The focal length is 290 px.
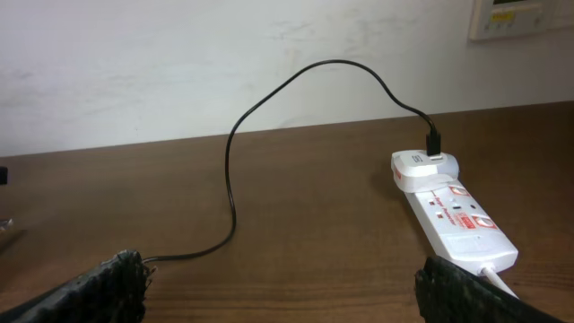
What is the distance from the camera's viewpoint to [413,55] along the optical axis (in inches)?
22.07

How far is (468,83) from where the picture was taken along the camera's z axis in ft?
1.92

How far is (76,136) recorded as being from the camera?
649 mm

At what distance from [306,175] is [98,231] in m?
0.30

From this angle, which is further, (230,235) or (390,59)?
(390,59)

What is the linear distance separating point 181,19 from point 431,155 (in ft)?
1.59

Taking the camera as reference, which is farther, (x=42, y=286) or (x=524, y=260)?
(x=42, y=286)

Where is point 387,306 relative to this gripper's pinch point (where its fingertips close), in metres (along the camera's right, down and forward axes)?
(0.092, 0.096, 0.165)

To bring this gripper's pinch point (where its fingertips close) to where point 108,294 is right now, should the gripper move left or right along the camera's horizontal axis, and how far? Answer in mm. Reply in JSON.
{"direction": "left", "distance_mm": 46}

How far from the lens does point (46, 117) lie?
2.056ft

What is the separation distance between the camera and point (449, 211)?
0.32 m

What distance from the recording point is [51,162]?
0.61 metres

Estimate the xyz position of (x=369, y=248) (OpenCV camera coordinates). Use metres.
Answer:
(0.093, 0.097, 0.318)

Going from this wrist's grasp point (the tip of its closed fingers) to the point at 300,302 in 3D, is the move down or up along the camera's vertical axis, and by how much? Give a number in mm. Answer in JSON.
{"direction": "down", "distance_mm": 98}

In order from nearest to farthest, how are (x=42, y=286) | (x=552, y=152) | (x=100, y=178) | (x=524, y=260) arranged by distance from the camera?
(x=524, y=260), (x=42, y=286), (x=552, y=152), (x=100, y=178)

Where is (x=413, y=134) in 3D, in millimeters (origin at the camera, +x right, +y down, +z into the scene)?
(241, -49, 544)

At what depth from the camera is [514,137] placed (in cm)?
49.2

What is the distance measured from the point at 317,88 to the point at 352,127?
108mm

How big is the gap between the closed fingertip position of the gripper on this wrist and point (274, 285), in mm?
216

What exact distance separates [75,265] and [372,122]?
0.55m

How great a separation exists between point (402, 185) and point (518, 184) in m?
0.16

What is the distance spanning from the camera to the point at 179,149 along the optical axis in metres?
0.60

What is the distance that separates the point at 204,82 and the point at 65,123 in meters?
0.33

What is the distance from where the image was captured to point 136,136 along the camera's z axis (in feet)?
2.12

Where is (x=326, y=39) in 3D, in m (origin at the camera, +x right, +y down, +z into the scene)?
(0.080, -0.230, 0.549)

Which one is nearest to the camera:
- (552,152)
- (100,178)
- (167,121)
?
(552,152)
